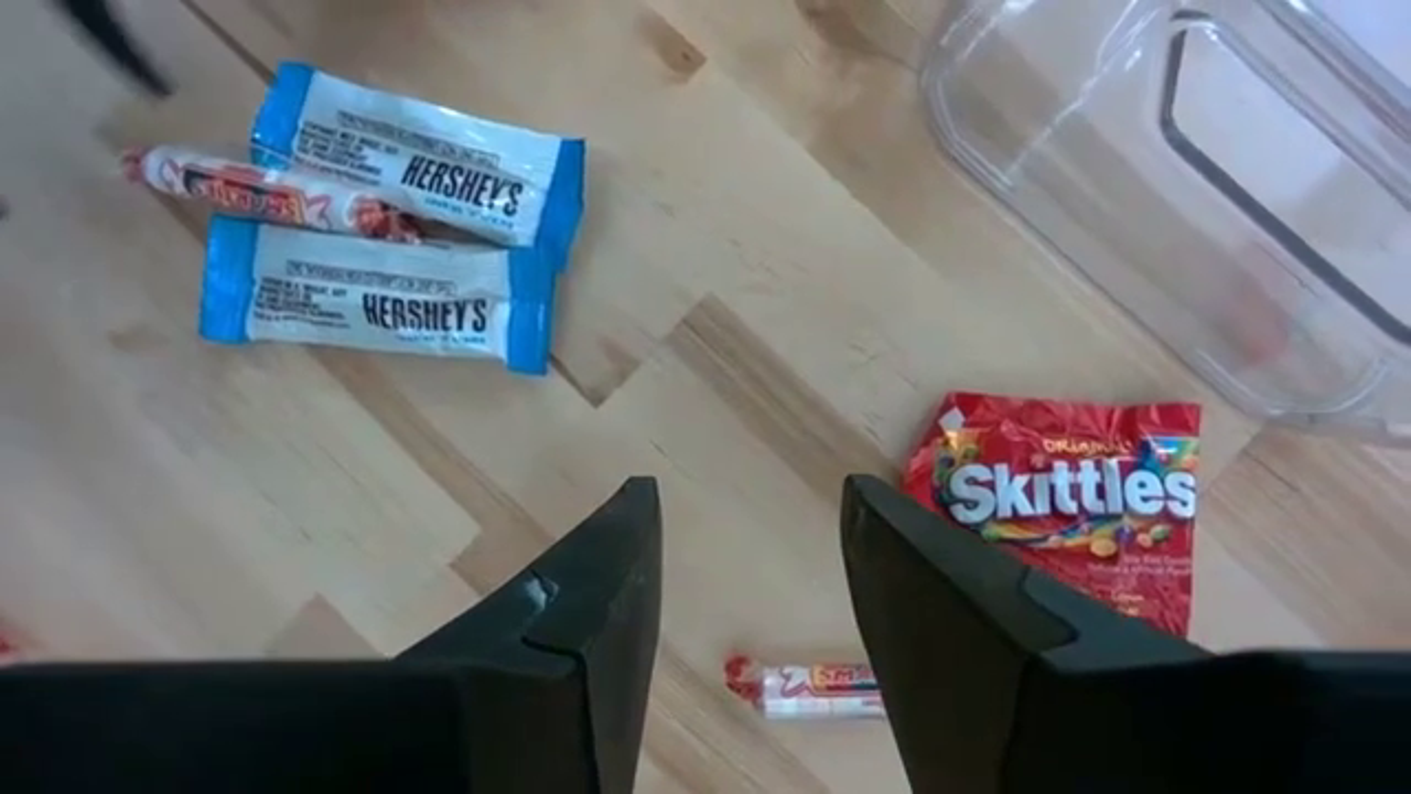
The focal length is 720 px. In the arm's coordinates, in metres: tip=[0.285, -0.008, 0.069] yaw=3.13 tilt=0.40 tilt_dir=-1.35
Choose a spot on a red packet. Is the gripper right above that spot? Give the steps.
Red packet: at (1070, 497)
Where the gripper would land: (771, 472)
Offset right in the image ≈ 0.071 m
Offset up in the image ≈ -0.005 m
Image right, in the arm's axes = (cos(yaw), sin(yaw)) = (cos(3.13), sin(3.13)) = (-1.000, 0.012)
Image up, in the arm's axes = (-sin(yaw), cos(yaw)) = (-0.012, -1.000)
Move = offset right × image right + offset up × image up = 0.071 × (-1.000, 0.012) + (-0.005) × (-0.012, -1.000) = (-0.071, 0.006) m
Target = tip + move = (0.285, -0.008) + (-0.071, 0.006) = (0.214, -0.002) m
Length of the move = √((-0.071)² + 0.006²) = 0.071 m
Lined up (within 0.02 m)? 0.071 ≥ 0.02, so no
